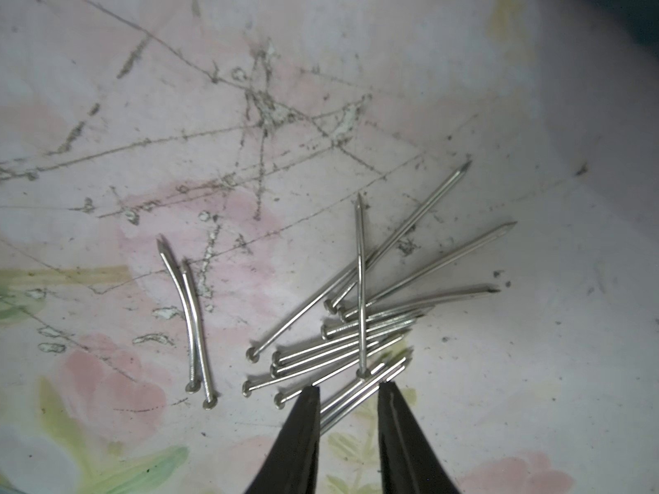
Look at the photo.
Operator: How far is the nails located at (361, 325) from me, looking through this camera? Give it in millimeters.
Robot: 120 millimeters.
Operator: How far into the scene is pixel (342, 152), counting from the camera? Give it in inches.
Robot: 3.8 inches.
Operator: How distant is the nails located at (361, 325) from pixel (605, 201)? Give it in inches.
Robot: 3.9 inches.
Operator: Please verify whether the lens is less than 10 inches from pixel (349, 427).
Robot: Yes.
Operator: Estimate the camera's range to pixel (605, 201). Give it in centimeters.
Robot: 9.1 centimeters.
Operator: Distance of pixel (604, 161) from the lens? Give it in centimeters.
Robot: 8.7 centimeters.
